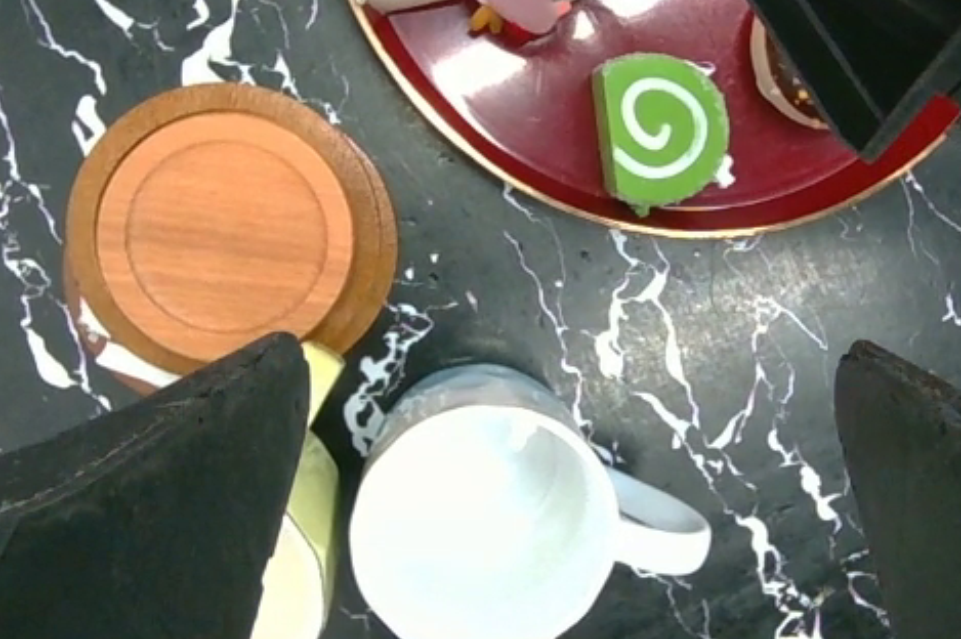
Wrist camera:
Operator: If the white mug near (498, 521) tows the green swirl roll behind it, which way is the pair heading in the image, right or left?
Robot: Left.
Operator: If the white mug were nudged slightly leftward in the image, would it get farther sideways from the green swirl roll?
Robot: Yes.
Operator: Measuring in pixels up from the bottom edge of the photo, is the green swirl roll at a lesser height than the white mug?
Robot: No.
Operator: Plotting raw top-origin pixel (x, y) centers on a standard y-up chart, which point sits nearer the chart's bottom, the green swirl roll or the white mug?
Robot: The green swirl roll.
